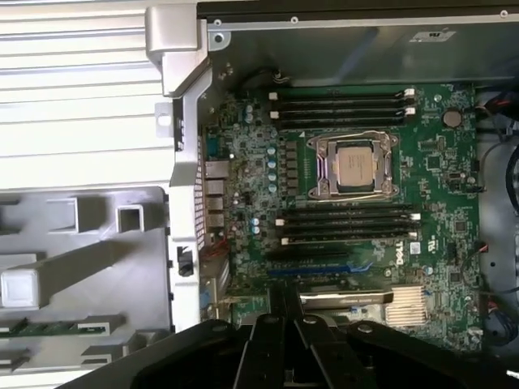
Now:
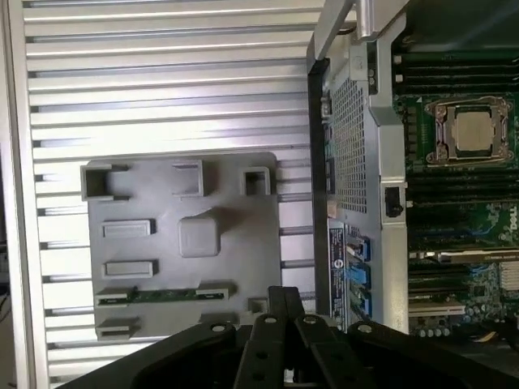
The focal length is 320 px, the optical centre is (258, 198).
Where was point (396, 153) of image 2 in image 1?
[187, 213]
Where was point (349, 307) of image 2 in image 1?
hidden
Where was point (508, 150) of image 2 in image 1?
[393, 184]
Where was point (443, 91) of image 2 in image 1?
[327, 125]
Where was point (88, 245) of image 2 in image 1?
out of view
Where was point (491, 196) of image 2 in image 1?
[375, 231]
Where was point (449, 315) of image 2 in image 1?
hidden
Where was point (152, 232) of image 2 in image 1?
hidden
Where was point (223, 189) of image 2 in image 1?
[110, 223]
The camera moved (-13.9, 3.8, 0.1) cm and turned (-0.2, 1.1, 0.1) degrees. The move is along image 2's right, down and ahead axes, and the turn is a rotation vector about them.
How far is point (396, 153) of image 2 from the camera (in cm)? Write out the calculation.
In image 1: (187, 213)
Lens distortion: small
With the camera's turn undone = (187, 213) rotated by (0.2, -1.1, -0.1) degrees = (181, 212)
Disparity in x = 181 - 396 = -215 px
Pixels from centre = 181 - 258 = -77 px
Depth = (focal length · move right - pixels from centre · move ahead) / disparity = (320 · (-13.9) - (-77) · 0.1) / (-215) = (-4448 - (-7.7)) / (-215) = -4440.3 / (-215) = 20.7 cm
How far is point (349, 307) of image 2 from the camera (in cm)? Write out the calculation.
In image 1: hidden, so can't triangulate
Depth ≈ 35.1 cm
